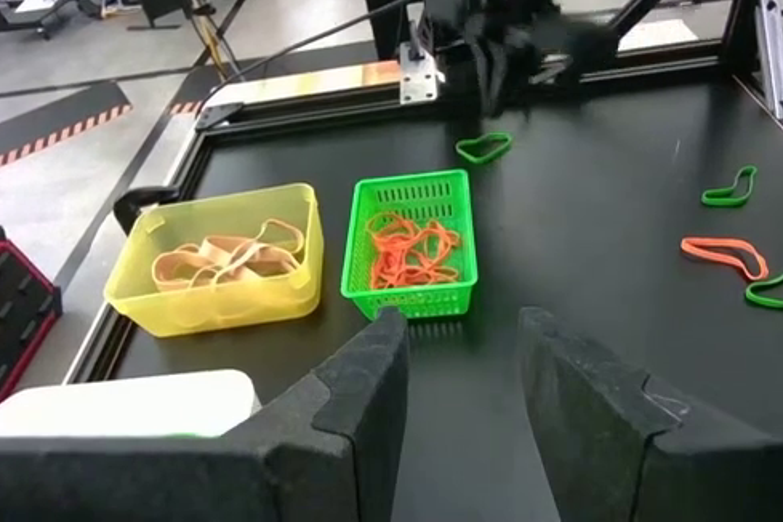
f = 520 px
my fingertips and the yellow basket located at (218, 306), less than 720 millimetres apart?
yes
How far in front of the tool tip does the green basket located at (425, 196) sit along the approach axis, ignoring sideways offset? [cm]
42.4 centimetres
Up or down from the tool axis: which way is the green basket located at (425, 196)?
down
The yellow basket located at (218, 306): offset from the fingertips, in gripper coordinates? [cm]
left by 19.0 centimetres, down by 16.1 centimetres and forward by 31.9 centimetres
